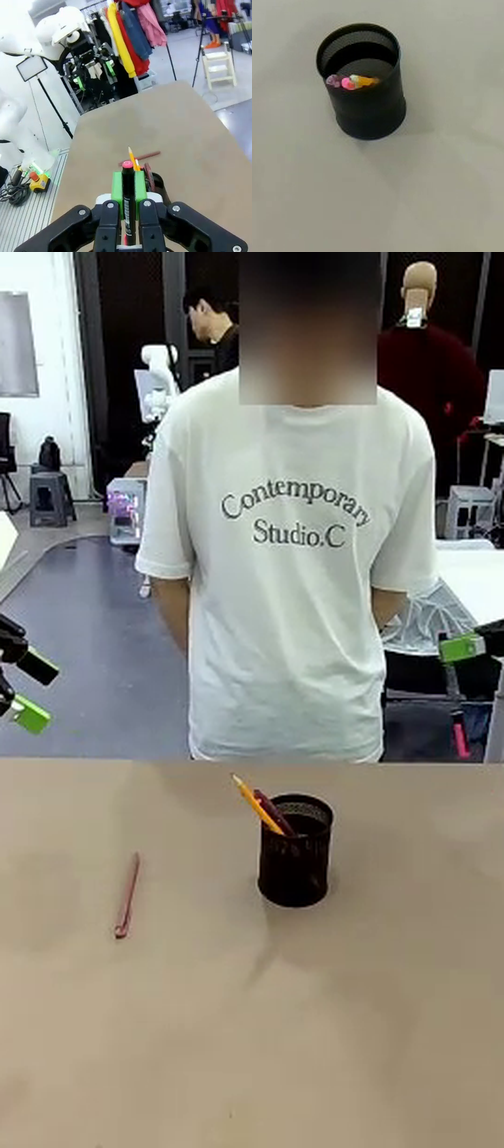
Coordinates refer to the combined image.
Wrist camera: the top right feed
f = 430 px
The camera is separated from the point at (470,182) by 17.3 inches.
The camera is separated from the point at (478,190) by 17.1 inches.
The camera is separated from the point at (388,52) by 17.0 inches.
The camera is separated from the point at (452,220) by 16.6 inches.
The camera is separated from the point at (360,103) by 16.4 inches.
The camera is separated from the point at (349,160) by 18.5 inches.
